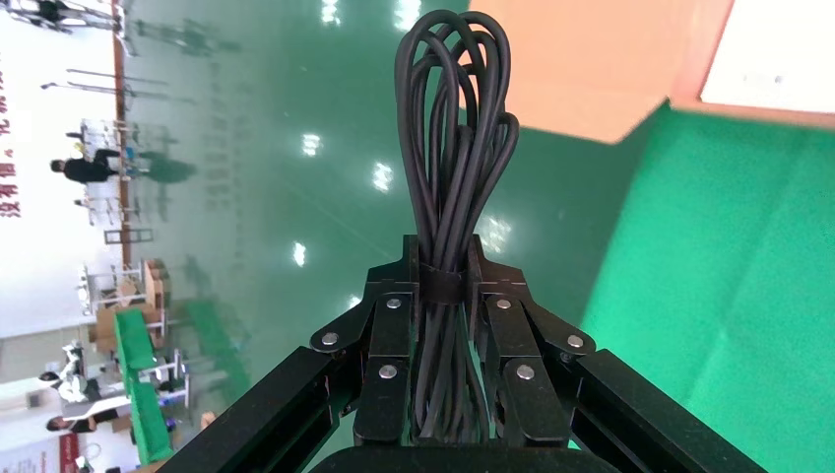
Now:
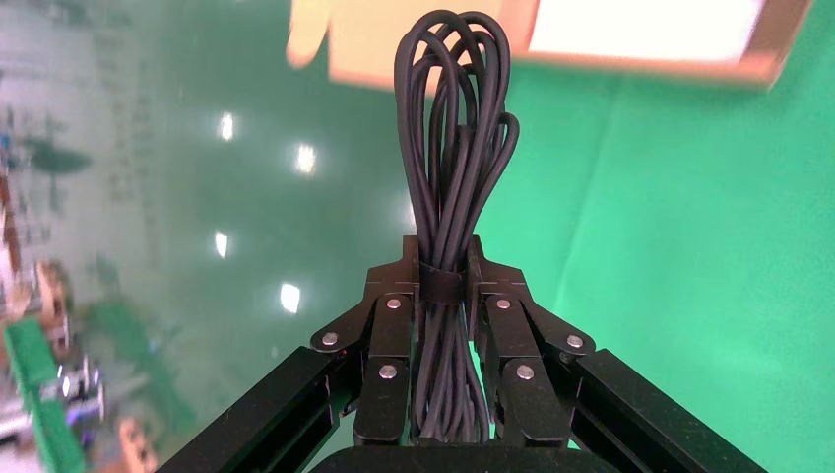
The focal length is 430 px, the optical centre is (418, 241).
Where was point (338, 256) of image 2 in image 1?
hidden
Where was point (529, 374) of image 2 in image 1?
on the gripper
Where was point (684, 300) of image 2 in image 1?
out of view
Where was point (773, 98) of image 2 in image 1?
out of view
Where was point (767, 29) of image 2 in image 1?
out of view
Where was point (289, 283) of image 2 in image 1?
hidden
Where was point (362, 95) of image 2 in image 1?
hidden
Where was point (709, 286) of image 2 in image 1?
out of view
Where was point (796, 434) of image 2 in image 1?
out of view
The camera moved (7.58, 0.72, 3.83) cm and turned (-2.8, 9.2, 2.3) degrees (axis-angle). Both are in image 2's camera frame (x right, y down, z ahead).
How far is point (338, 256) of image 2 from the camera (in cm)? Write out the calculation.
In image 1: hidden, so can't triangulate
Estimated depth ≈ 55.5 cm
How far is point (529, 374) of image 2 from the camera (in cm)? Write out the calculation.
In image 1: it moves with the camera, so can't triangulate
Estimated depth ≈ 9.4 cm
